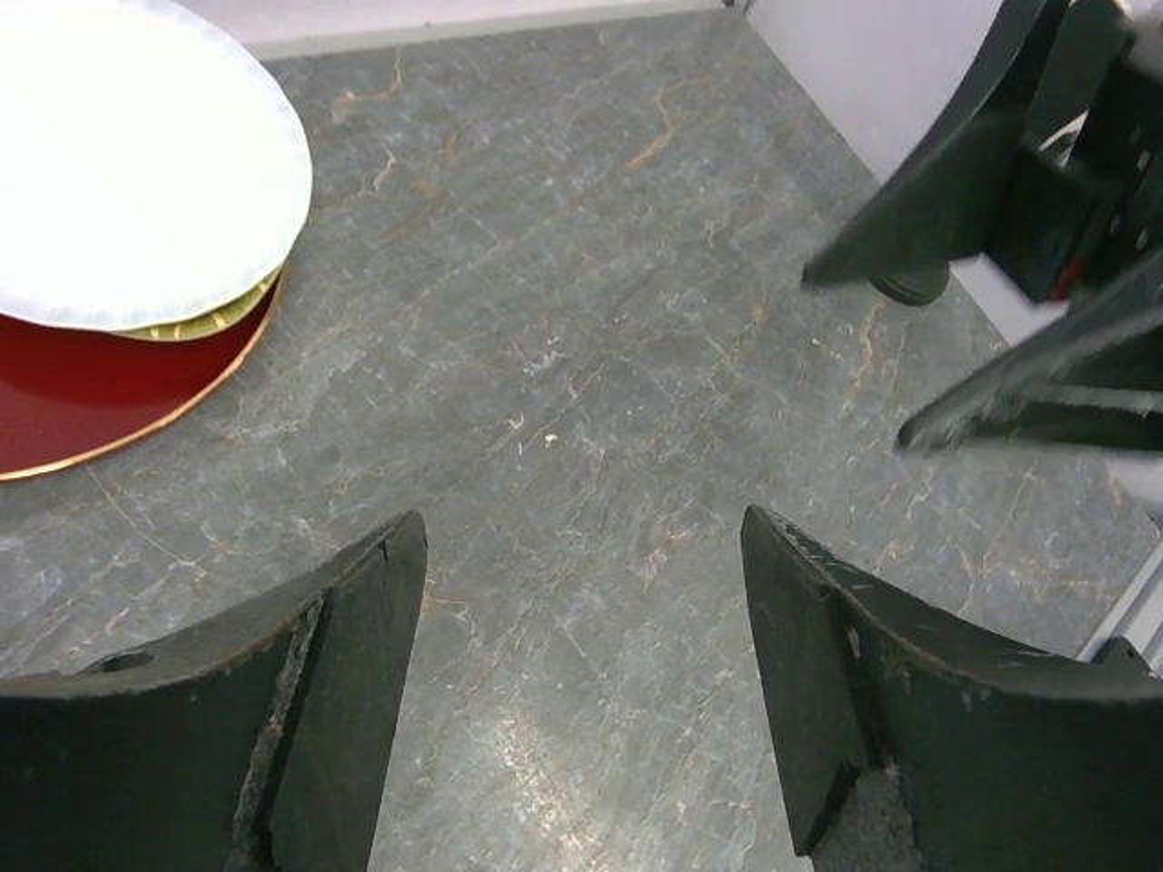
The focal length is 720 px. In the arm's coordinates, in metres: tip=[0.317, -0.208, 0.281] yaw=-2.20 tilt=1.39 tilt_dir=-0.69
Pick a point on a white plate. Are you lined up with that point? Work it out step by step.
White plate: at (128, 155)
Where the gripper would land if lowered straight down: (418, 706)
Error right in the image ~ -0.203 m
Error up in the image ~ 0.279 m
Image right, in the arm's axes = (cos(yaw), sin(yaw)) = (cos(-2.20), sin(-2.20)) = (-0.589, -0.808)
Image up, in the arm's axes = (-sin(yaw), cos(yaw)) = (0.808, -0.589)
Move = error right * image right + error up * image up = -0.203 * (-0.589, -0.808) + 0.279 * (0.808, -0.589) = (0.345, 0.000) m
New position = tip + move = (0.317, -0.208) + (0.345, 0.000) = (0.662, -0.208) m
Distance to move = sqrt(0.345**2 + 0.000**2) = 0.345 m
Lined up (within 0.02 m)? 0.345 >= 0.02, so no
